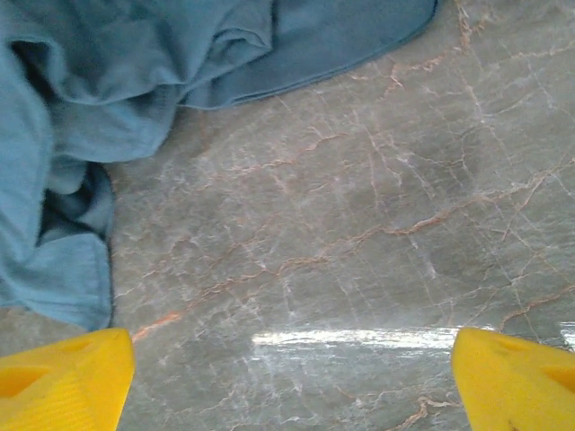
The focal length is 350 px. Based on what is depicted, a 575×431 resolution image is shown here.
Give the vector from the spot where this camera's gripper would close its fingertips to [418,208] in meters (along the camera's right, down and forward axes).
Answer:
(0.059, -0.037, 0.069)

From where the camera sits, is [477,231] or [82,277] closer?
[477,231]

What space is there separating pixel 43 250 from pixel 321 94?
201 mm

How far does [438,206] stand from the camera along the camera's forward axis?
0.522 feet

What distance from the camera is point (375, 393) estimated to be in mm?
185

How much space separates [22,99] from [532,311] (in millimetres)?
236

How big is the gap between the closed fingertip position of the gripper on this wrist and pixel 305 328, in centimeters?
10.6

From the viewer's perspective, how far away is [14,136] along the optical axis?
6.37 inches

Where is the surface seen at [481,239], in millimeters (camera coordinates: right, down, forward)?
(84, 12, 155)

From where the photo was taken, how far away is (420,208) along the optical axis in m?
0.16

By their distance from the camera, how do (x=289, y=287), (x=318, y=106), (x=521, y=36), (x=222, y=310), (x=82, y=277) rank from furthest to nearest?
(x=82, y=277) > (x=222, y=310) > (x=289, y=287) > (x=318, y=106) > (x=521, y=36)

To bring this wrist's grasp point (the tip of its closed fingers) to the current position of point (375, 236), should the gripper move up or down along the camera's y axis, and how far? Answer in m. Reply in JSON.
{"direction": "up", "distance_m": 0.023}

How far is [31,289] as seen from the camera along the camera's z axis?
0.24 metres

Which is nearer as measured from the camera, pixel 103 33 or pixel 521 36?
pixel 521 36

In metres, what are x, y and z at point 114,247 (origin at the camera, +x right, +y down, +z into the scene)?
(-0.122, 0.024, 0.242)

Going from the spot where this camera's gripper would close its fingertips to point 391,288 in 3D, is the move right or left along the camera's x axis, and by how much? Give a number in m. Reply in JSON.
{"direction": "right", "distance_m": 0.049}

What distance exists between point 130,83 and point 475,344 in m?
0.18

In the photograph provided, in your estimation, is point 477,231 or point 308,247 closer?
point 477,231

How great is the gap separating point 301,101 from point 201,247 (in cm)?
10.4

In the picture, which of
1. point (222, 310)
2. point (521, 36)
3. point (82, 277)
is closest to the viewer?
point (521, 36)

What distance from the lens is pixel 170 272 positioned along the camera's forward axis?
22.6 cm

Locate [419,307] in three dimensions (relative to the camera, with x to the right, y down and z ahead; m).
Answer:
(0.062, 0.046, 0.169)

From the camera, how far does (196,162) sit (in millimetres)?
205

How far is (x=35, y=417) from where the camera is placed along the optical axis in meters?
0.06

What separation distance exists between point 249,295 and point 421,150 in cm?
12.3

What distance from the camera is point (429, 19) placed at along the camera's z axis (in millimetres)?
147

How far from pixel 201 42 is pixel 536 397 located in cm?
17.9
